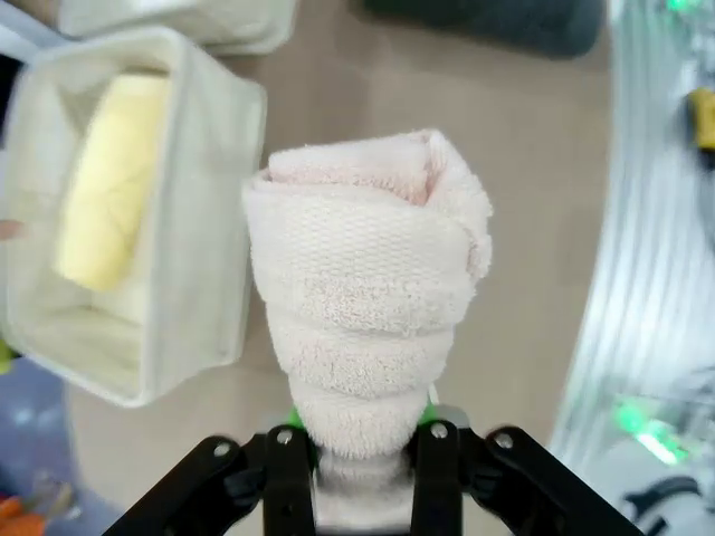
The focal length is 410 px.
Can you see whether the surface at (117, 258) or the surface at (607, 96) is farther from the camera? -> the surface at (117, 258)
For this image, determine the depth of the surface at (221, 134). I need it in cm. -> about 29.1 cm
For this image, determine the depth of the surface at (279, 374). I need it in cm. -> about 38.0 cm
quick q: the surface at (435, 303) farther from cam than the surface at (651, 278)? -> no
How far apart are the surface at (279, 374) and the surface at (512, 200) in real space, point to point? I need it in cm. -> about 26.8 cm
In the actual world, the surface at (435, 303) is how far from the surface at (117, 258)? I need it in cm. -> about 36.4 cm
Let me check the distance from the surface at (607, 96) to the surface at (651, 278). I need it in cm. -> about 26.4 cm
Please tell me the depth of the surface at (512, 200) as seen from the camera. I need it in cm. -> about 32.5 cm
